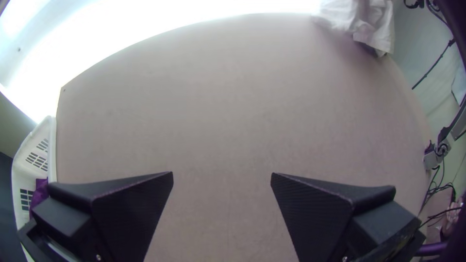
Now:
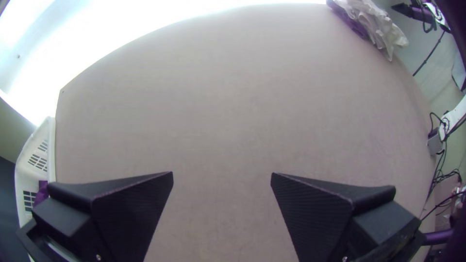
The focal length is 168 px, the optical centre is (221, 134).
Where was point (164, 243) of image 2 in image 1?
[175, 254]
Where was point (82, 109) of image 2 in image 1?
[85, 111]
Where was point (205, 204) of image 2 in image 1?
[217, 217]
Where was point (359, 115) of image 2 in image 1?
[363, 133]
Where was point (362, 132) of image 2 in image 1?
[365, 149]
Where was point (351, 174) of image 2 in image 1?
hidden
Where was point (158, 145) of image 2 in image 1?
[171, 157]
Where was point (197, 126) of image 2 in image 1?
[210, 140]
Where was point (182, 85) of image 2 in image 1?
[194, 95]
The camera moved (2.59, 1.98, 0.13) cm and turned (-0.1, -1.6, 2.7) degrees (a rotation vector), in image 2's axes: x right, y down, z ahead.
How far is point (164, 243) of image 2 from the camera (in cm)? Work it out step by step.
Match in image 1: (175, 254)
Lens distortion: too large to triangulate
Estimated depth ≈ 17.5 cm
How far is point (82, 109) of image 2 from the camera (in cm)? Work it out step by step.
Match in image 1: (85, 111)
Lens distortion: too large to triangulate
Estimated depth ≈ 26.4 cm
